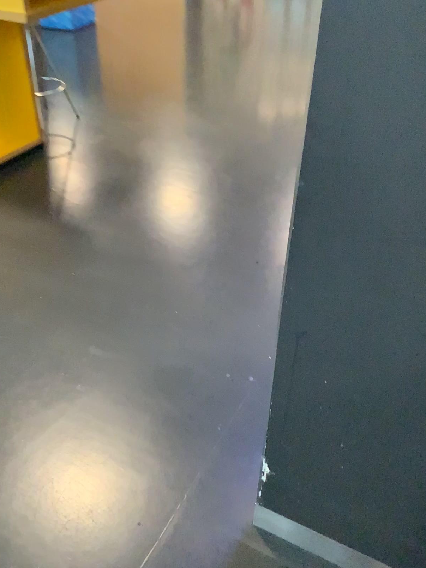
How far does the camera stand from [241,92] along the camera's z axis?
12.3ft

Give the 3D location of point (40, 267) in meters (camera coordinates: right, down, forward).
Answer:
(-0.67, -0.06, 2.17)

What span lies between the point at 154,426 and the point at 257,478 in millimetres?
334

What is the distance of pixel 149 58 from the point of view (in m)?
4.34

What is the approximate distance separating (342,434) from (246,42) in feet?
13.9

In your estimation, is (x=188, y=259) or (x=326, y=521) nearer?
(x=326, y=521)

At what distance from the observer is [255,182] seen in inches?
108

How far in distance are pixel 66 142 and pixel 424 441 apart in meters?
2.63

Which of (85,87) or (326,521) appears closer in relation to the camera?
(326,521)

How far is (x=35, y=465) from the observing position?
1.46 m

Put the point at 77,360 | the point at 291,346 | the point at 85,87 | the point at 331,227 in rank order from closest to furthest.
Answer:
the point at 331,227 < the point at 291,346 < the point at 77,360 < the point at 85,87

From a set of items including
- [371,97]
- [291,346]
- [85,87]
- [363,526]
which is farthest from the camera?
[85,87]

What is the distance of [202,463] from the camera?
1489mm

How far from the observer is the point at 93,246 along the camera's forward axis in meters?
2.29

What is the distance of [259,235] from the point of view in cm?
237

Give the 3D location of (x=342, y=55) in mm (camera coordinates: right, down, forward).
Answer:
(156, -276, 691)

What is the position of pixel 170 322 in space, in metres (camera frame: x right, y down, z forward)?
(-0.15, 0.13, 1.93)

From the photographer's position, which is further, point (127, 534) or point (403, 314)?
point (127, 534)

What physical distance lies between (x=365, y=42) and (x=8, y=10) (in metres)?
2.15

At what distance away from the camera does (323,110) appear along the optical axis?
73 centimetres

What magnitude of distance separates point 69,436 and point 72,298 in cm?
61

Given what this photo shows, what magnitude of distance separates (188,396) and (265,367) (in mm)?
269

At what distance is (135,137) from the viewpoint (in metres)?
3.15
